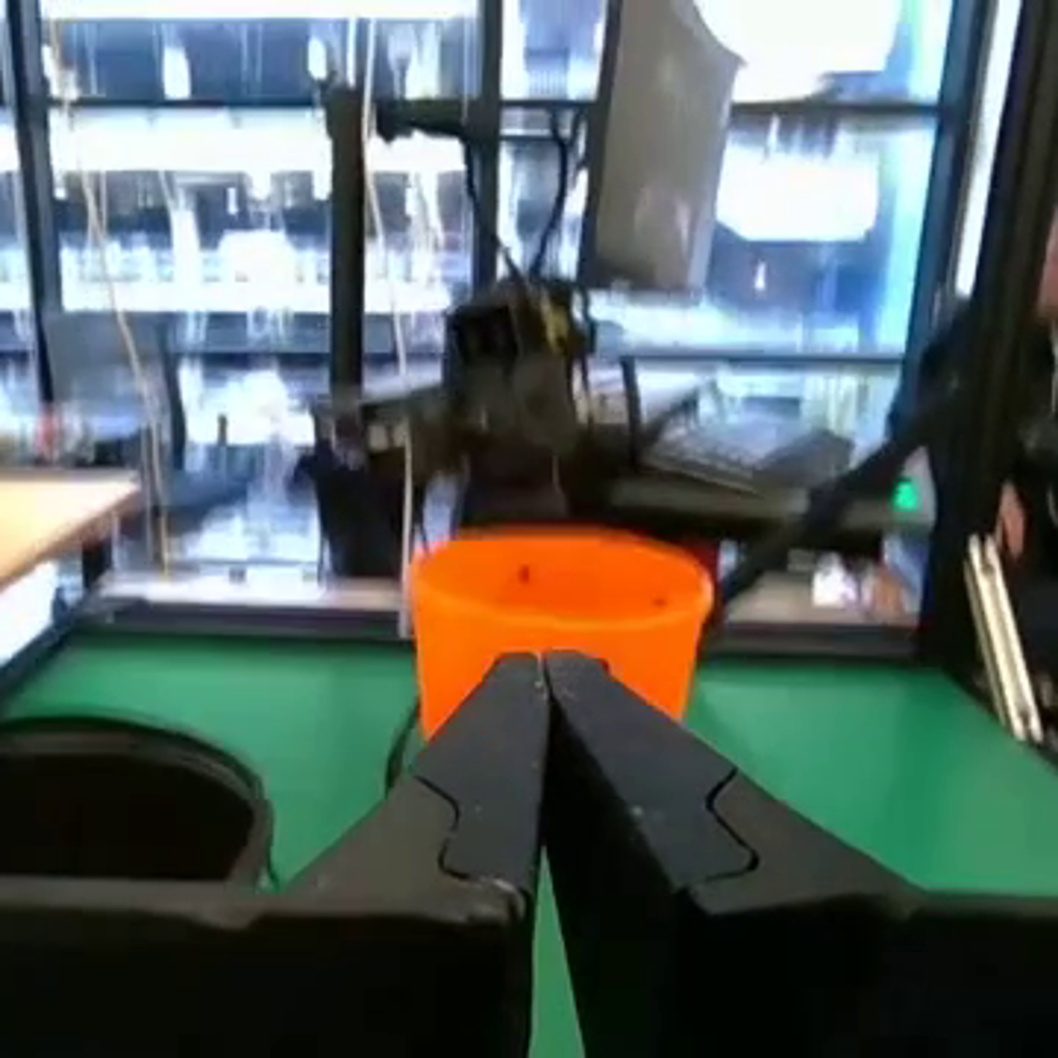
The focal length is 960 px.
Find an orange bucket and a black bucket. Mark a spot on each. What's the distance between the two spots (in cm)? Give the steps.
Orange bucket: at (598, 592), depth ≈ 64.0 cm
Black bucket: at (54, 797), depth ≈ 37.3 cm
Difference across the image ≈ 27.2 cm
Depth difference = 64.0 - 37.3 = 26.7 cm
Total distance = √(difference across the image² + depth difference²) = √(27.2² + 26.7²) = 38.1 cm
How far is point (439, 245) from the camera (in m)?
3.308
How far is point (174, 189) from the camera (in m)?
3.314
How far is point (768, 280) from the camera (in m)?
3.430
